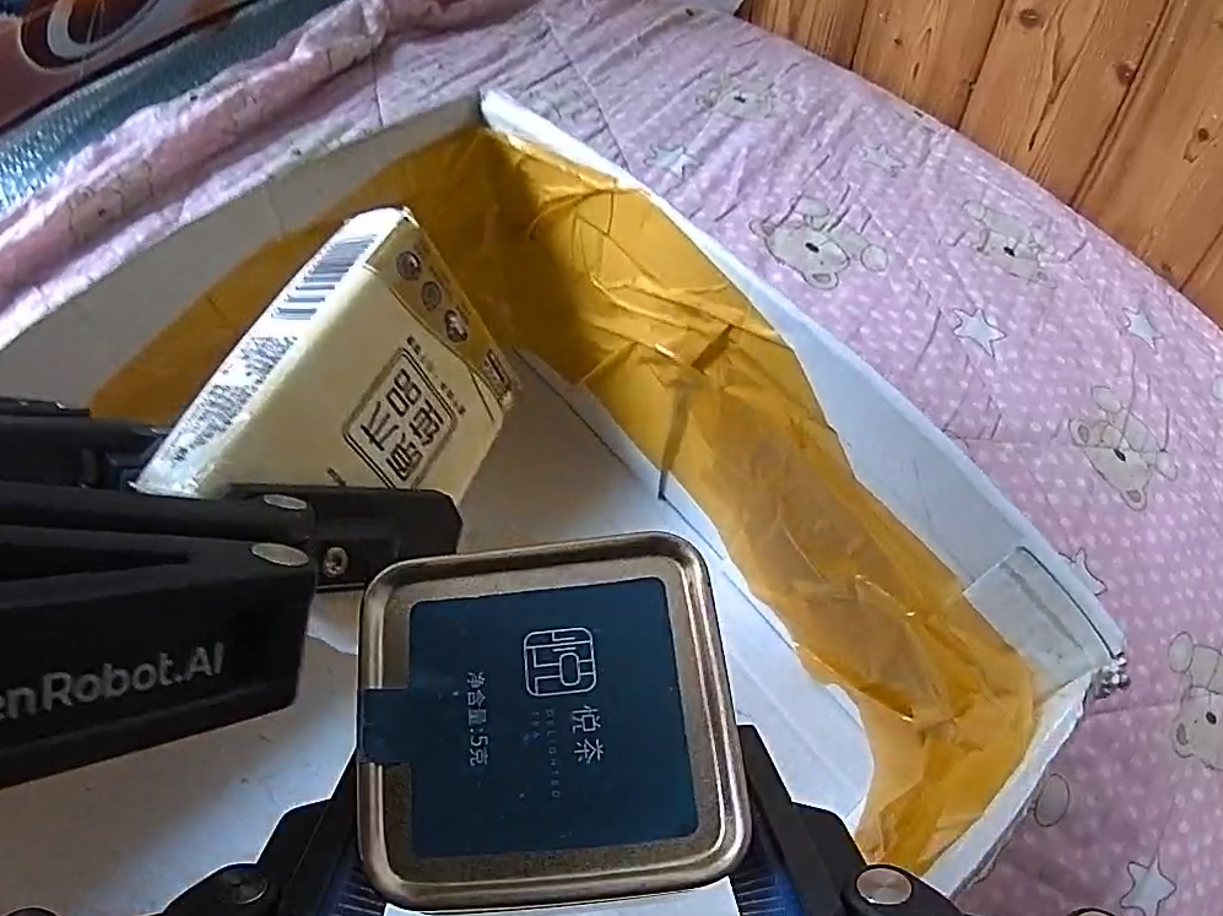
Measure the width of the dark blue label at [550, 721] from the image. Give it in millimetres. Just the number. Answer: 34
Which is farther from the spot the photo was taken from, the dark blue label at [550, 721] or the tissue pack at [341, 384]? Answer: tissue pack
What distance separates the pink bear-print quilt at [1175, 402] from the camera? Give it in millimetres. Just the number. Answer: 296
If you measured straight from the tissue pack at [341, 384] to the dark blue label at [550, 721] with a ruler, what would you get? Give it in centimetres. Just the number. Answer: 7.6
